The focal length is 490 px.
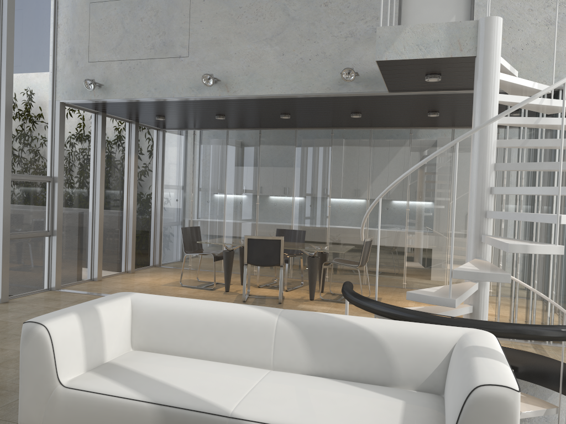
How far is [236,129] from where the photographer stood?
357 inches

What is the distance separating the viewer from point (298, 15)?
587 cm

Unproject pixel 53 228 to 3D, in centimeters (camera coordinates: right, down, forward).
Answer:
(-326, 24, 697)

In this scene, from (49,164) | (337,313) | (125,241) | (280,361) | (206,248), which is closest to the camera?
(280,361)

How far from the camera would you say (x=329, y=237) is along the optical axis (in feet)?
28.1

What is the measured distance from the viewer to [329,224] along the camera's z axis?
8.57 meters

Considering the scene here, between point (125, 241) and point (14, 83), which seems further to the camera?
point (125, 241)

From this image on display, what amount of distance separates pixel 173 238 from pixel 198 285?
1998mm

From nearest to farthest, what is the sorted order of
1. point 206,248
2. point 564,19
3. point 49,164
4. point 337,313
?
point 564,19
point 337,313
point 49,164
point 206,248

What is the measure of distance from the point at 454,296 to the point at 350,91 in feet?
9.99

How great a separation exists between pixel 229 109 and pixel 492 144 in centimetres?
403

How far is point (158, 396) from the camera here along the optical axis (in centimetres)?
257

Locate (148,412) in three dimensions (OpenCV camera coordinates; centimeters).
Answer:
(-69, 103, 252)

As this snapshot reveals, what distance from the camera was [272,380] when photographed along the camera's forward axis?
2.84m

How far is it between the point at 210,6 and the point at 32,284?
14.5ft

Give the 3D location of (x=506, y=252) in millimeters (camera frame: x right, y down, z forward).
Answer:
(2560, 466, 5626)

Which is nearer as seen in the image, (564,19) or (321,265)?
(564,19)

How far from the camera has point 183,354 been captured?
127 inches

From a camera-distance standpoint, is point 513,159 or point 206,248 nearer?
point 513,159

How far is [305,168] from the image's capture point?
28.6 feet

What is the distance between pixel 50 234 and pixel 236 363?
4.90m

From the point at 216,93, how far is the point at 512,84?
343 centimetres

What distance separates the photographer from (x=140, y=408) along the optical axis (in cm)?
254
